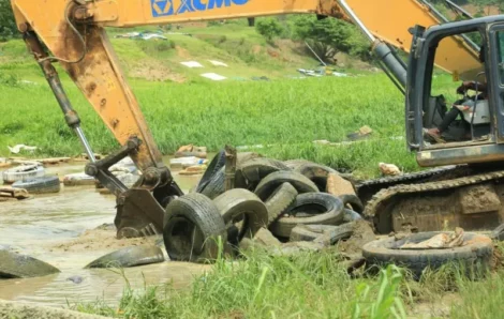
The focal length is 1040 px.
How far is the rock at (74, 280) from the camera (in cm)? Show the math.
Edges: (68, 277), (82, 281)
Physical size ≈ 13.5 cm
Size in the image = √((82 - 68)² + (281 - 277)²) = 15 px
Distance from the camera = focal length · physical size / size in the image = 1040 · 13.5 / 15 = 936.0 cm
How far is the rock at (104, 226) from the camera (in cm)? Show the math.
Edges: (94, 228), (115, 228)
Physical size ≈ 26.4 cm
Size in the image = 115 - 94 = 21 px
Distance from the camera = focal length · physical size / size in the image = 1040 · 26.4 / 21 = 1307.4 cm
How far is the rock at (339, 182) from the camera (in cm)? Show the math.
Edges: (326, 188), (354, 188)
Physical size ≈ 32.6 cm
Size in the image = 354 - 326 = 28 px
Distance from the camera = focal length · physical size / size in the image = 1040 · 32.6 / 28 = 1210.9 cm
